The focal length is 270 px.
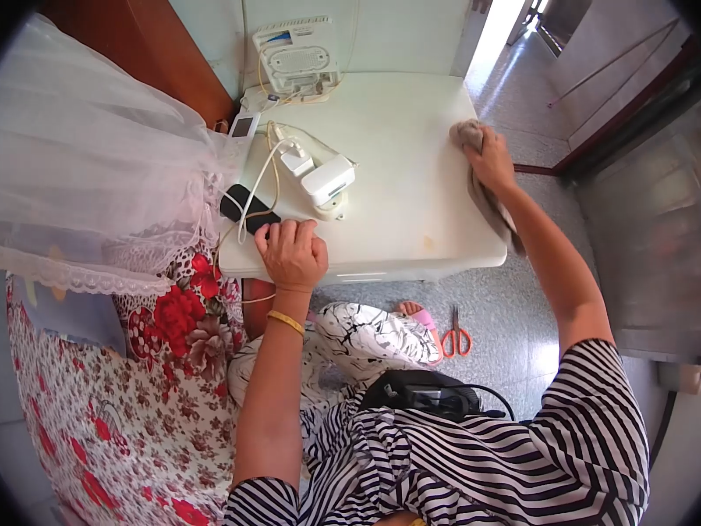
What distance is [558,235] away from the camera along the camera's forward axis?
26.8cm

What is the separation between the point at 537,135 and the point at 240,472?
57.57 inches

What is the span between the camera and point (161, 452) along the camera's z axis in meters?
0.357

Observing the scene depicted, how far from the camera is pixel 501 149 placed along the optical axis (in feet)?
1.141

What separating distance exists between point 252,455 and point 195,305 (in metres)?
0.274

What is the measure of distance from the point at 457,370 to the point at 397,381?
0.526 meters

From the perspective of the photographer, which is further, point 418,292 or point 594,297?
point 418,292

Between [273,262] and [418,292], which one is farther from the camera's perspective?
[418,292]

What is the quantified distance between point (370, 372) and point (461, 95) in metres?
0.582

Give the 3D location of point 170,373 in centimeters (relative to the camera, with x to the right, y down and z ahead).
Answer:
(-32.8, 19.7, 37.6)

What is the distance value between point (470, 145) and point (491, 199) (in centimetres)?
9.8

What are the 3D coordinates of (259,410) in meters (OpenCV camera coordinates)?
(-0.096, 0.153, 0.239)

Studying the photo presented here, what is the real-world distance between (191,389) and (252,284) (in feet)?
0.954

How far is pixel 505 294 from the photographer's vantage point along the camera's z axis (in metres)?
0.840

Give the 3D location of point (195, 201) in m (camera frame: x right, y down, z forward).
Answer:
(-0.238, -0.095, 0.357)

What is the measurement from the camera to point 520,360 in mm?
788

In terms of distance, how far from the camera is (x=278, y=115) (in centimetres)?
43.1

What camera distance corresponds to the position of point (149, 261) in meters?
0.399

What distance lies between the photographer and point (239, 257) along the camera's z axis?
1.497 feet

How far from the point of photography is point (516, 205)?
0.315 m
